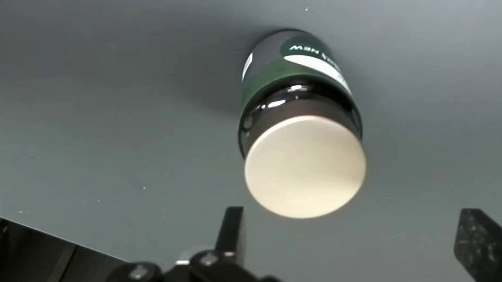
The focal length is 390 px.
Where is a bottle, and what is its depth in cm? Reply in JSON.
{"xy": [302, 127], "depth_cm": 16.5}
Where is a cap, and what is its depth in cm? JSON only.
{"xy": [304, 170], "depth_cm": 17.5}
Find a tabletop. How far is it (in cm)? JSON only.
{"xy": [471, 89], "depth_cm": 28.6}
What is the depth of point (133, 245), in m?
0.359
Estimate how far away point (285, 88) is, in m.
0.187
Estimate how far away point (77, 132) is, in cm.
29.0
